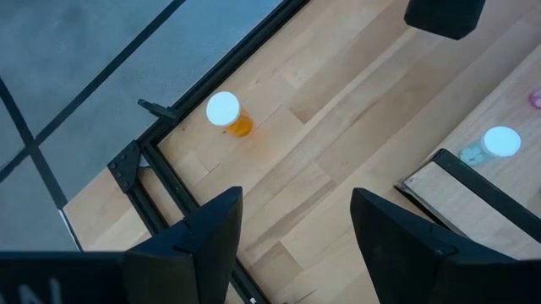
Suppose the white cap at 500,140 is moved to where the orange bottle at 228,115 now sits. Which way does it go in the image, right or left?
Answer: left
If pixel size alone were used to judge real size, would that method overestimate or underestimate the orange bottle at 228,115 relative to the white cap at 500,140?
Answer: underestimate
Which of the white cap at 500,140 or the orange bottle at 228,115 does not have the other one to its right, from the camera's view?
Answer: the white cap
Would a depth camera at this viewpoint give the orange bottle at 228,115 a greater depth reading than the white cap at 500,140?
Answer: yes
